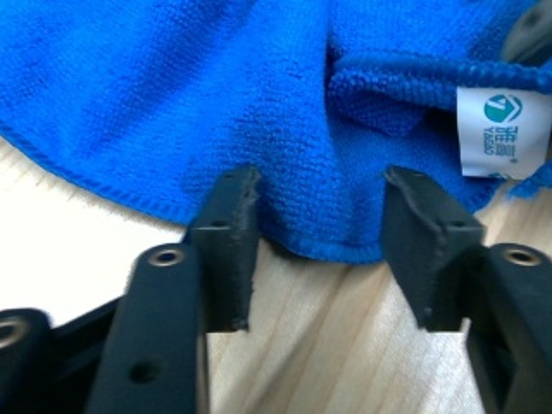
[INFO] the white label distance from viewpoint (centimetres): 10
